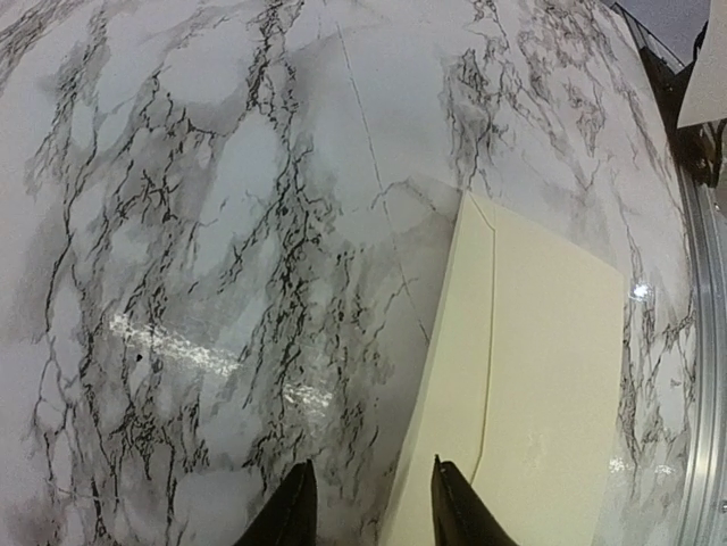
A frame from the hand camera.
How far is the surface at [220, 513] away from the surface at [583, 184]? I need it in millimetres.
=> 239 millimetres.
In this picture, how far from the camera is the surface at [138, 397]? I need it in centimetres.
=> 10.8 centimetres.
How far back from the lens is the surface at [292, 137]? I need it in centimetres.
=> 15.1 centimetres.
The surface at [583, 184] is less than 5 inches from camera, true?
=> No.
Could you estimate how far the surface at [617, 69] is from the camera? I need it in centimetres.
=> 27.4 centimetres.
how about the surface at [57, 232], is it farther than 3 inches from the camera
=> Yes.
